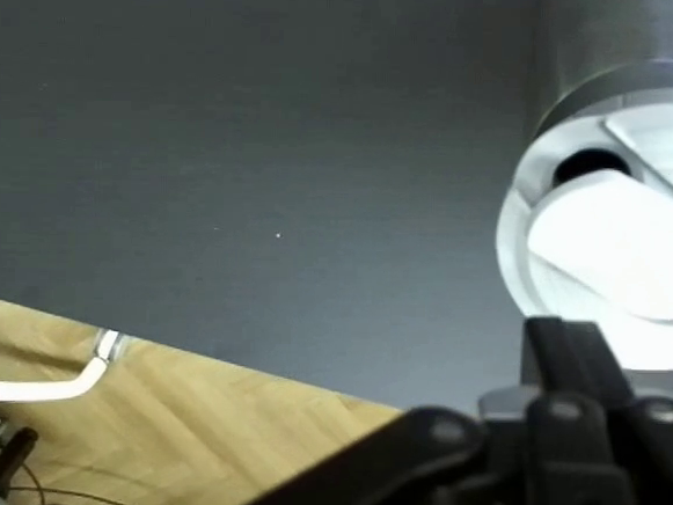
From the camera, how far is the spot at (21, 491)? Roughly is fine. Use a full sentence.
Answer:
The depth of the spot at (21, 491) is 2.20 metres.
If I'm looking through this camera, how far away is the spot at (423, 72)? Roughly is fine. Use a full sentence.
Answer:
The camera is separated from the spot at (423, 72) by 0.48 metres.
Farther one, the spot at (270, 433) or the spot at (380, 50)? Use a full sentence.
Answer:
From the camera's viewpoint, the farther of the spot at (270, 433) and the spot at (380, 50) is the spot at (270, 433).
